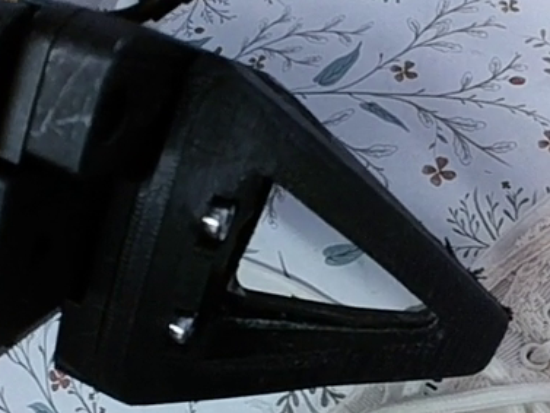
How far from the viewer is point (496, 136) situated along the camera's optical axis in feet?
0.684

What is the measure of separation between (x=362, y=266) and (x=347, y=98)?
90mm

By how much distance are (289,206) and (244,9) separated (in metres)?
0.154

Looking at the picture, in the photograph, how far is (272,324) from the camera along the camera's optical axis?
0.100 meters

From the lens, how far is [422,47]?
9.66 inches

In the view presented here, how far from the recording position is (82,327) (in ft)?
0.276

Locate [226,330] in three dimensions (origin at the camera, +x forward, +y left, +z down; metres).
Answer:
(0.096, 0.010, 0.024)

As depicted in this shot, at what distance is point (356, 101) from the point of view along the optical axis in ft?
0.802

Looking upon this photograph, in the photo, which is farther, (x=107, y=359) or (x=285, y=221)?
(x=285, y=221)

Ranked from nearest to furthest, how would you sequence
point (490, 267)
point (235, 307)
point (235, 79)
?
point (235, 79)
point (235, 307)
point (490, 267)

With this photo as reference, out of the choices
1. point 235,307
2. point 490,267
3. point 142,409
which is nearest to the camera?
point 235,307

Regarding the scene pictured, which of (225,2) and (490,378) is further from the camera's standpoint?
(225,2)

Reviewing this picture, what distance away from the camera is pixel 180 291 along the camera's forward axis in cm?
8.2

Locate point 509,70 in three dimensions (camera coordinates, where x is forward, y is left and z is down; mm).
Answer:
(221, -115, -69)

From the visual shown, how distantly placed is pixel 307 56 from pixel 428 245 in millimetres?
205

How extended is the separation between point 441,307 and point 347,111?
0.548 ft

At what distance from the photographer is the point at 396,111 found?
23.3 centimetres

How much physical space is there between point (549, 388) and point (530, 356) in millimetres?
20

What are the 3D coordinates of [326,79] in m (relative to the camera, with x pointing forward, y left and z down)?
(0.258, -0.027, -0.068)

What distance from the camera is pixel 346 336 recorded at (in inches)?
3.76

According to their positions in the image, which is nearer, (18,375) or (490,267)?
(490,267)

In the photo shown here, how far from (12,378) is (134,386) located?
21.3 cm

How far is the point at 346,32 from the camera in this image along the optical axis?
26.9cm
